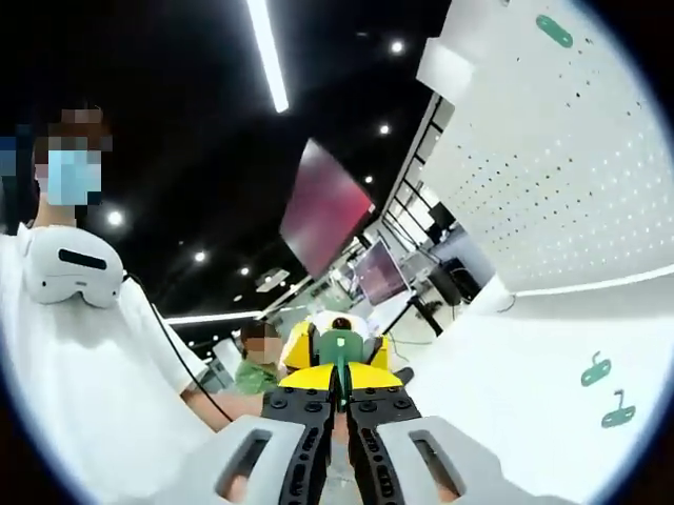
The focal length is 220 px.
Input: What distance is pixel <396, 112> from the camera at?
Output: Looks like 2.97 m.
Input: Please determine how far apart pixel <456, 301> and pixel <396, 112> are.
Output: Close to 3.03 m.
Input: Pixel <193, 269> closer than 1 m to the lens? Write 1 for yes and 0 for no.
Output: 0
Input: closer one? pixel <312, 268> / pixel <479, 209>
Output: Pixel <479, 209> sits closer.
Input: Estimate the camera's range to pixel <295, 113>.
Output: It's 2.08 m away.
